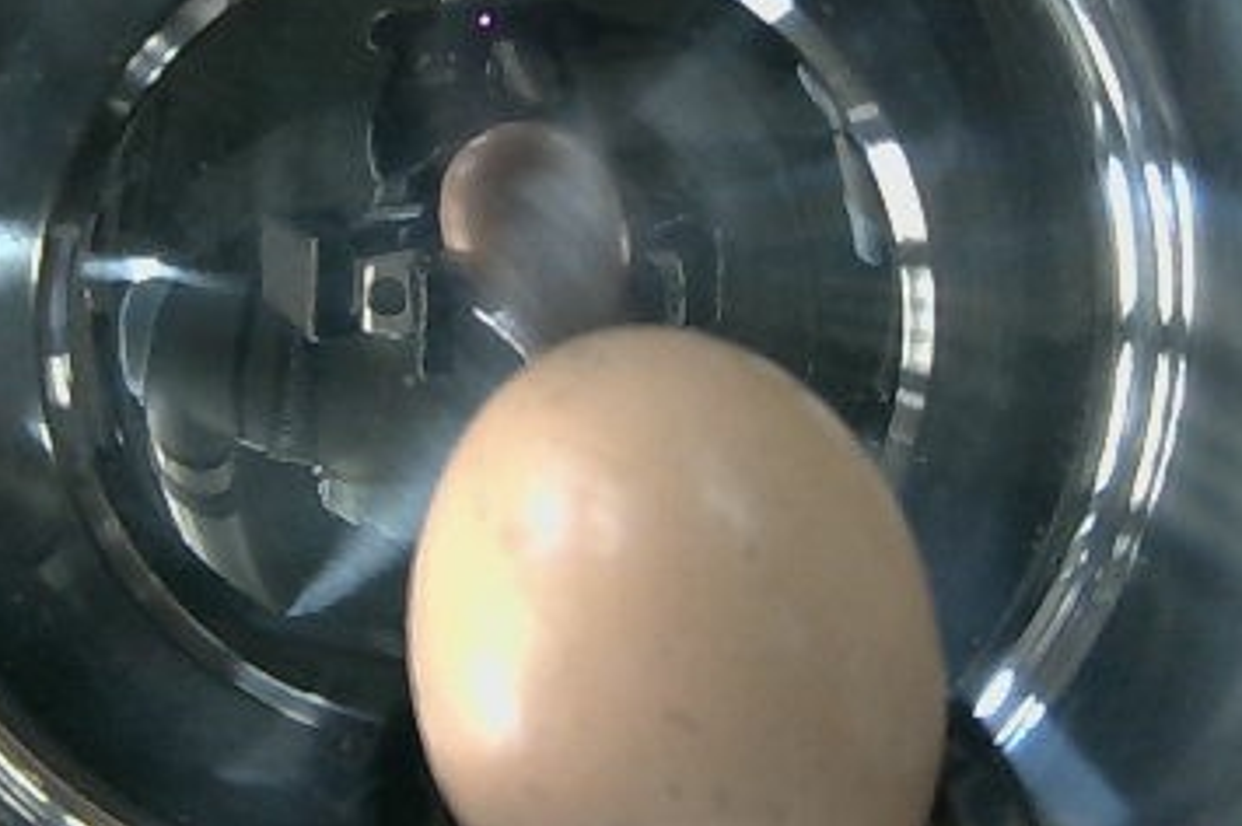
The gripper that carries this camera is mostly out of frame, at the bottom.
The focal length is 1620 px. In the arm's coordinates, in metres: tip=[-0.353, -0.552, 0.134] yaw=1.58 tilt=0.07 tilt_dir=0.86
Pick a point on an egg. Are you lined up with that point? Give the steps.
Egg: pixel (676, 677)
Going straight down, the gripper lands at: (677, 800)
Offset right in the picture ~ -0.005 m
Offset up in the picture ~ 0.027 m
Picture right, in the arm's axes = (cos(yaw), sin(yaw)) = (cos(1.58), sin(1.58)) = (-0.009, 1.000)
Picture up, in the arm's axes = (-sin(yaw), cos(yaw)) = (-1.000, -0.009)
Move = offset right * picture right + offset up * picture up = -0.005 * (-0.009, 1.000) + 0.027 * (-1.000, -0.009) = (-0.027, -0.005) m
Target = tip + move = (-0.353, -0.552) + (-0.027, -0.005) = (-0.380, -0.557) m
Length of the move = sqrt((-0.027)**2 + (-0.005)**2) = 0.027 m
Lined up (within 0.02 m)? 0.027 >= 0.02, so no
